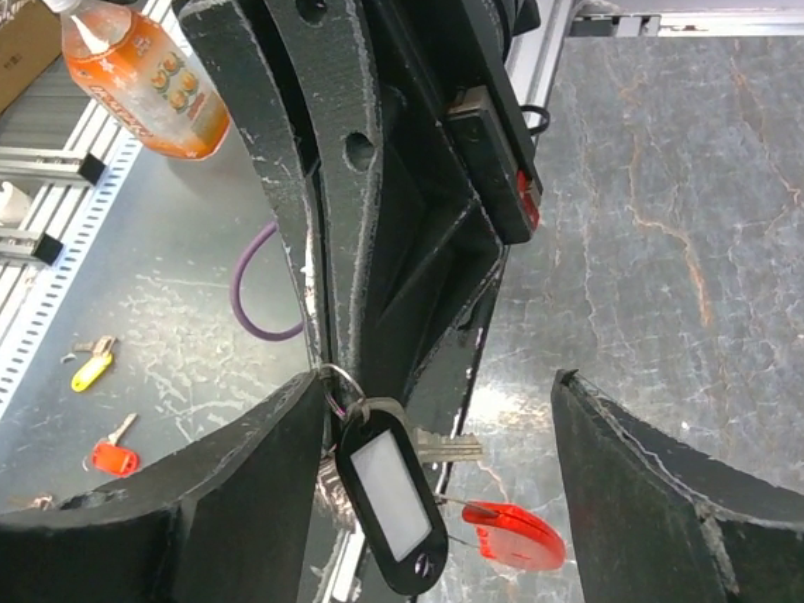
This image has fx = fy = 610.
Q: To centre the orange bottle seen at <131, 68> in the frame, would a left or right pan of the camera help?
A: left
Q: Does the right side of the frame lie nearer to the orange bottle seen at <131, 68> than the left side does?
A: no
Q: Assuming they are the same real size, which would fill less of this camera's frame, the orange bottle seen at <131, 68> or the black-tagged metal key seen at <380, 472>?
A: the orange bottle
